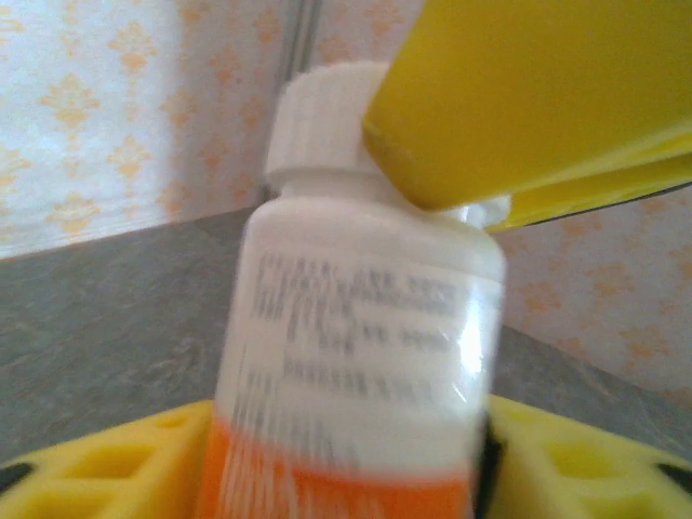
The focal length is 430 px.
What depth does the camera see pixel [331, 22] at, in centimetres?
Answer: 65.2 cm.
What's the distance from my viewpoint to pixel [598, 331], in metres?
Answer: 0.589 m.
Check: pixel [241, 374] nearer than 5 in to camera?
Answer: Yes.
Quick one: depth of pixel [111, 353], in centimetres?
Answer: 35.7 cm.
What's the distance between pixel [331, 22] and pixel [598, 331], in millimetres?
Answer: 602 mm.
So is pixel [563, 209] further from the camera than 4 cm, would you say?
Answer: Yes.
